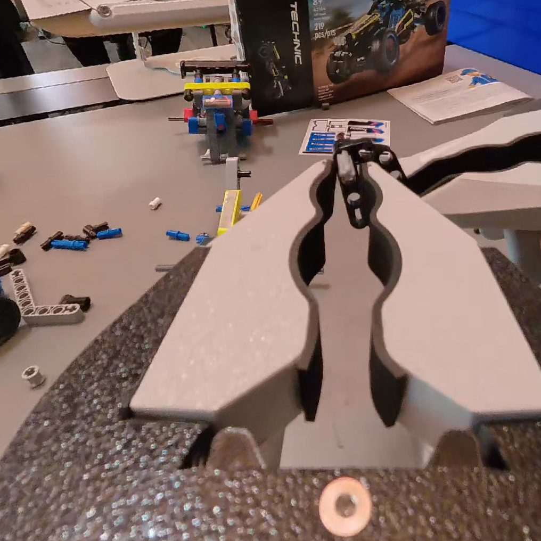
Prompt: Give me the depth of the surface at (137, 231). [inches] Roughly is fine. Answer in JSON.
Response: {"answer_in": 13}

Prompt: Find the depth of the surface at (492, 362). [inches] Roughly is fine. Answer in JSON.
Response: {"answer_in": 3}

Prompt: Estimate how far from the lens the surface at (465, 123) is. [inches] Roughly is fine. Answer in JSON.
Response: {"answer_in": 16}

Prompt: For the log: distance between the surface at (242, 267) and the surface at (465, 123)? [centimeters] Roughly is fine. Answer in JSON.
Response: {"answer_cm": 40}

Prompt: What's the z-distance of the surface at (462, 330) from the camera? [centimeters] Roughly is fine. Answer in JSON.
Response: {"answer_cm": 7}

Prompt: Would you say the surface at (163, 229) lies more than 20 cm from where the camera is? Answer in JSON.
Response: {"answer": true}

